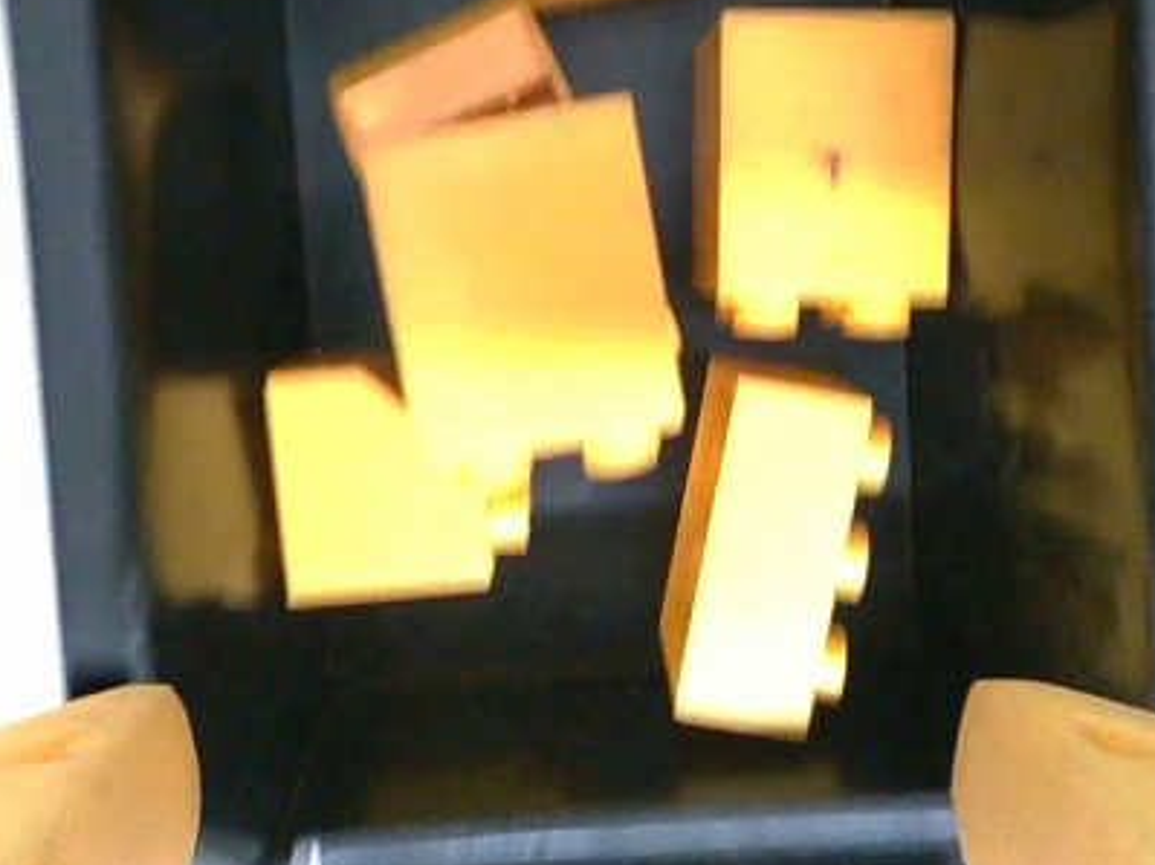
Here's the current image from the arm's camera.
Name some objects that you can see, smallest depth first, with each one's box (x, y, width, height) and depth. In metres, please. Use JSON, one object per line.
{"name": "orange toy brick", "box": [365, 93, 318, 399], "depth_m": 0.133}
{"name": "orange toy brick", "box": [695, 9, 260, 329], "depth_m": 0.156}
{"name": "orange toy brick", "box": [266, 362, 264, 246], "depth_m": 0.158}
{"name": "orange toy brick", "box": [660, 359, 232, 379], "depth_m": 0.160}

